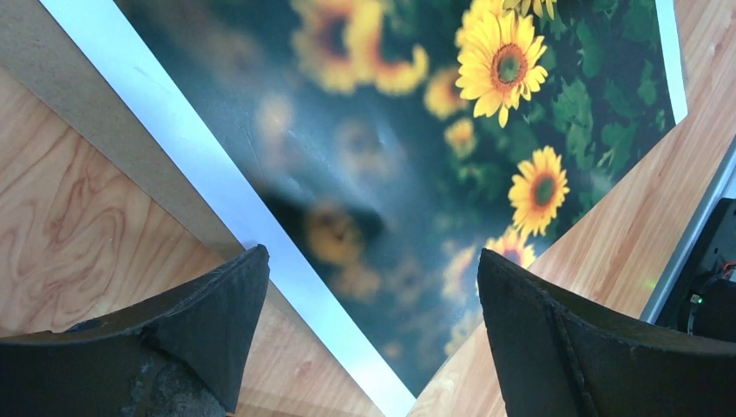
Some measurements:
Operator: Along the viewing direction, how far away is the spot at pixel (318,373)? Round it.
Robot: Measured from the camera, the spot at pixel (318,373) is 0.18 m away.
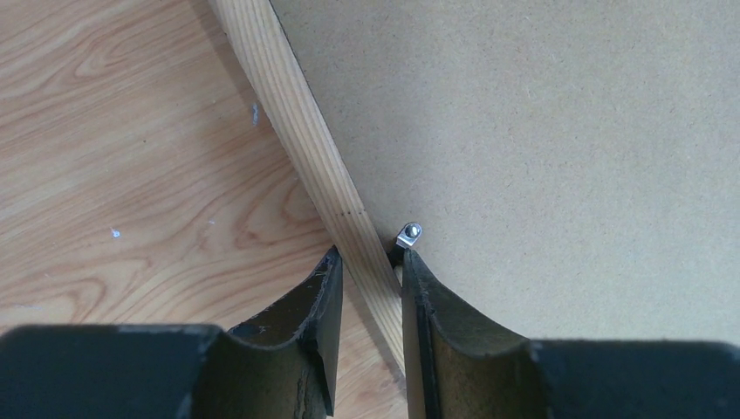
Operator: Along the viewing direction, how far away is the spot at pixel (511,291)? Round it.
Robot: Measured from the camera, the spot at pixel (511,291) is 0.17 m away.
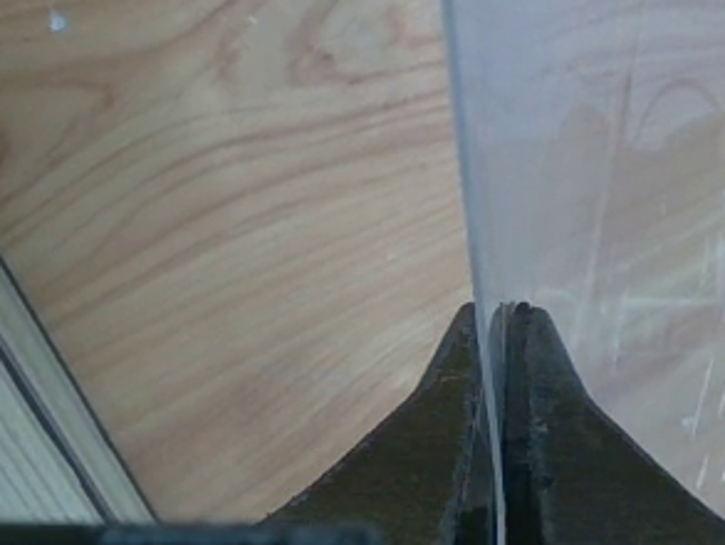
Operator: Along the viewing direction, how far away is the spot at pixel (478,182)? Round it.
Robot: Measured from the camera, the spot at pixel (478,182) is 0.22 m away.
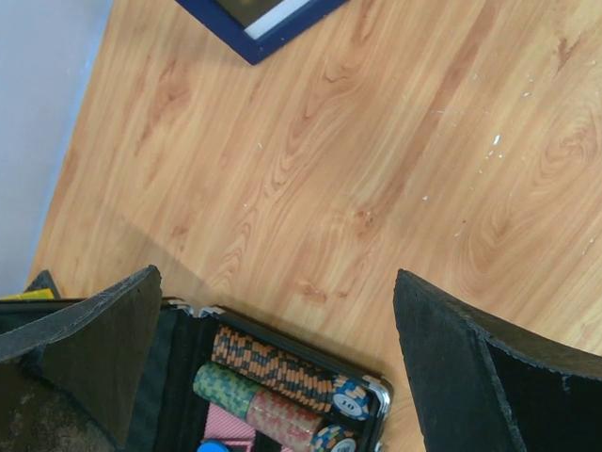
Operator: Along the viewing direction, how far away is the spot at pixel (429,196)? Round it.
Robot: Measured from the camera, the spot at pixel (429,196) is 0.35 m away.
